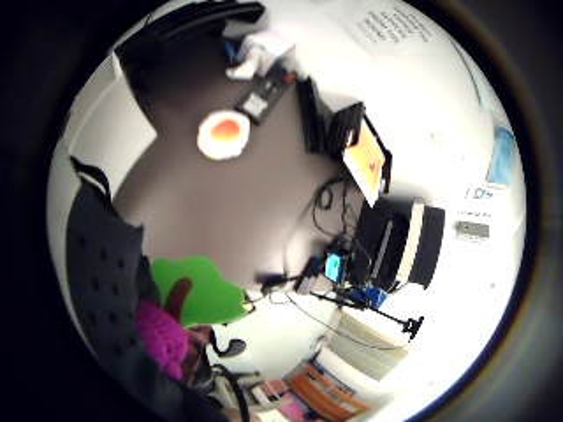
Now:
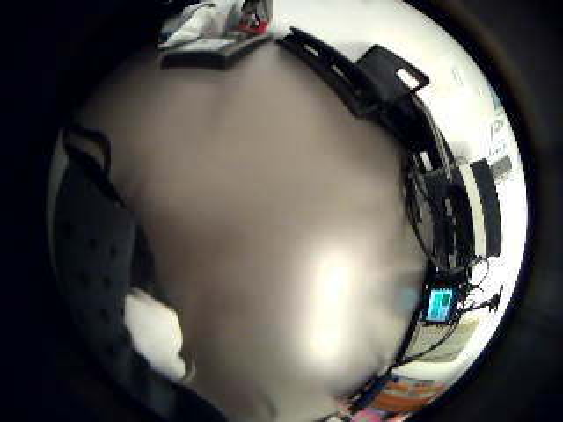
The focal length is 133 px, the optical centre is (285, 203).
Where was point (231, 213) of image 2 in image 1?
[247, 168]
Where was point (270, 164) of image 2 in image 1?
[258, 160]
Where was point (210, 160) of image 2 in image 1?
[245, 155]
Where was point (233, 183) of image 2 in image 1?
[249, 162]
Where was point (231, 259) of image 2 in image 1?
[244, 176]
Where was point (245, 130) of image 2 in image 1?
[255, 149]
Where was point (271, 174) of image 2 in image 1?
[258, 162]
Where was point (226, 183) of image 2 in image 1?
[248, 161]
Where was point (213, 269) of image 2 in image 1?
[240, 177]
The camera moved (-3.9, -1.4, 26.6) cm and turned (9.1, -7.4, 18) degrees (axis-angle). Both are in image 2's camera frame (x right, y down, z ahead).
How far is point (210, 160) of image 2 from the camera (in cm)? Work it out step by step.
Same point in image 1: (245, 155)
Lens distortion: too large to triangulate
Depth ≈ 6.5 cm
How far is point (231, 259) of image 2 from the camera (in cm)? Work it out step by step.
Same point in image 1: (244, 176)
Lens distortion: too large to triangulate
Depth ≈ 5.8 cm
